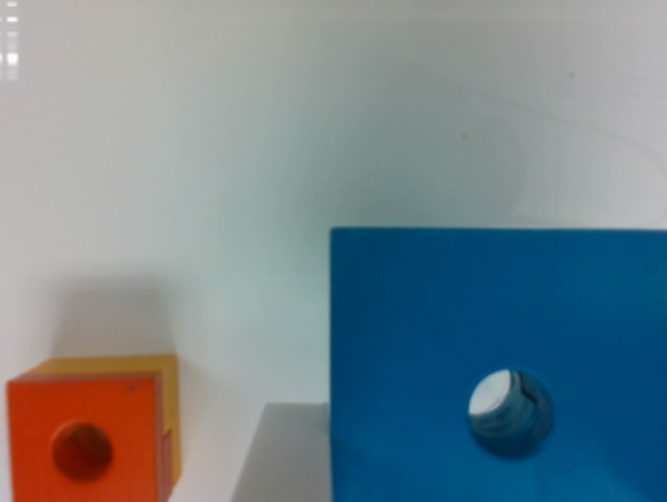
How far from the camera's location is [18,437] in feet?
0.589

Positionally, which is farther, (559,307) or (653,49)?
(653,49)

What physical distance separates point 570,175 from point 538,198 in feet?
0.039

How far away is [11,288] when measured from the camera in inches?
8.02

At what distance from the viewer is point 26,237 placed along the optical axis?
202 mm

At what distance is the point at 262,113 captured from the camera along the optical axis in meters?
0.200

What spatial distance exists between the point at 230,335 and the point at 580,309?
13.0cm

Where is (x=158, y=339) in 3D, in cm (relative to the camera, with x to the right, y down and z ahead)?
(-5.5, 2.8, 20.6)

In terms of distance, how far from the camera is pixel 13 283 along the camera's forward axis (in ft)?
0.668

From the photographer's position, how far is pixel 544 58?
20.0 centimetres

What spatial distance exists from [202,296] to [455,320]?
0.122m

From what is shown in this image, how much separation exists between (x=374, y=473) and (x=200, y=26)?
0.148 meters

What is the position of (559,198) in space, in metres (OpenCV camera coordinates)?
(0.071, -0.016, 0.204)

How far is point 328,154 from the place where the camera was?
0.202m

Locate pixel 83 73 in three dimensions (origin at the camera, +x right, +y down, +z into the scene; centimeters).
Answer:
(-7.5, -5.3, 19.8)

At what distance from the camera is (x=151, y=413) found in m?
0.182

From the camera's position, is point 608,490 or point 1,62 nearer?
point 608,490

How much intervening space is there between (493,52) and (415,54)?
2.4cm

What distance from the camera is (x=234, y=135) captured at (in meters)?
0.201

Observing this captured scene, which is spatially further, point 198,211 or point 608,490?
point 198,211

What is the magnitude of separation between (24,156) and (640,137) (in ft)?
0.619
